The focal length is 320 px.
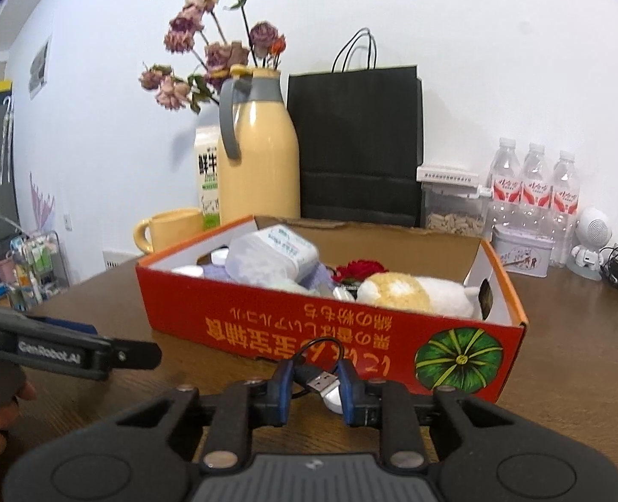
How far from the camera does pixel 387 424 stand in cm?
6.6

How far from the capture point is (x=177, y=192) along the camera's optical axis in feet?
2.927

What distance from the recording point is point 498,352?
166mm

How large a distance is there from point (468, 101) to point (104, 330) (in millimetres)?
698

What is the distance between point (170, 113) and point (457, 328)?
950 millimetres

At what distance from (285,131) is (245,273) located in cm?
28.2

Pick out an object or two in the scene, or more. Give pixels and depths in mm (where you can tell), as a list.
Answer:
- yellow-and-white plush toy (404, 293): 242 mm
- metal USB plug (323, 383)

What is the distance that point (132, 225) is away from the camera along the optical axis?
1.030 meters

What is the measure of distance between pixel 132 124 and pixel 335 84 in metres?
0.760

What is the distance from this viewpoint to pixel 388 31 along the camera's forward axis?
53.6 cm

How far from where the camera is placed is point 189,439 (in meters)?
0.069

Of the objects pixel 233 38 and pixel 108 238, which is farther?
pixel 108 238

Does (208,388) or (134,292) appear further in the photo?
(134,292)

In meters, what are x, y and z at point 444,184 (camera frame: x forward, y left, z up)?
(0.456, -0.209, 0.108)

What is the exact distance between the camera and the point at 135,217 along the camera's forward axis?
1.012 metres

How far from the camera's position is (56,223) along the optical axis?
52.95 inches

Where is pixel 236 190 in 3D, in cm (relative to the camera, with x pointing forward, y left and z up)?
(48.0, 11.1, 9.6)

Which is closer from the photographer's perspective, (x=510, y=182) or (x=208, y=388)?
(x=208, y=388)
